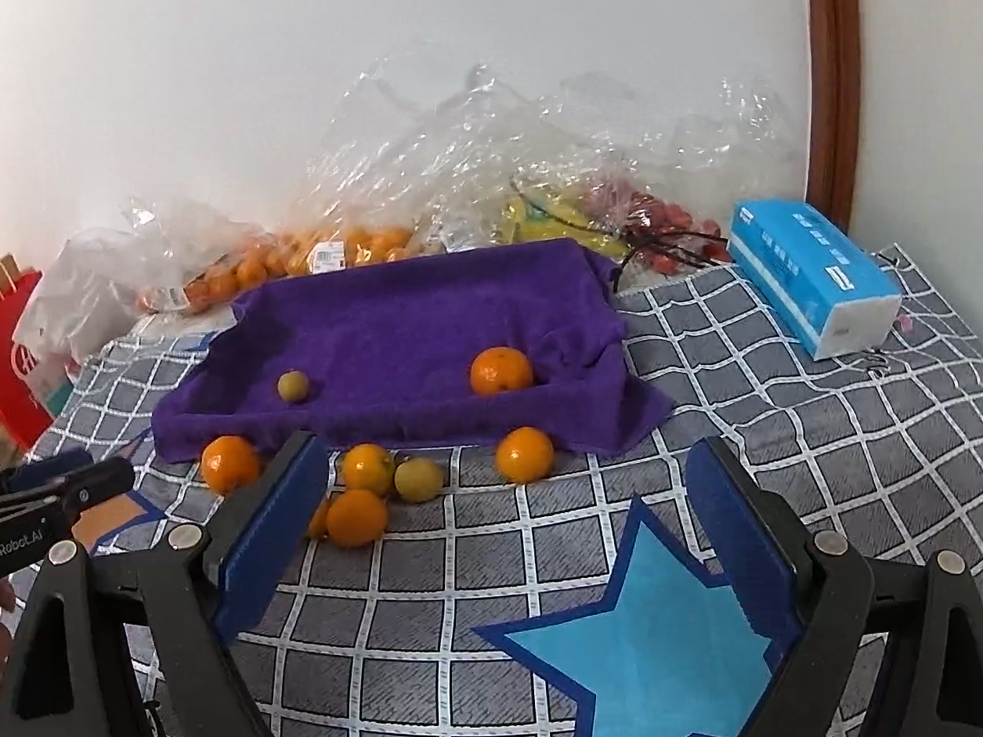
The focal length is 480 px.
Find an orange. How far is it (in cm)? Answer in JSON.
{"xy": [500, 371], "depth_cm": 31.6}
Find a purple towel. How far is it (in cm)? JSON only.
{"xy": [402, 339], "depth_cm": 41.3}
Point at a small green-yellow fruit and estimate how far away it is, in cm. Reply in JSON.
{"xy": [293, 386], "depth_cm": 34.8}
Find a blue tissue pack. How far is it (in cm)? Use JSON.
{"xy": [814, 276], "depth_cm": 30.2}
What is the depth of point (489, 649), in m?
0.18
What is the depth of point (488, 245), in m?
0.48
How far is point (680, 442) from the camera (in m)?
0.28
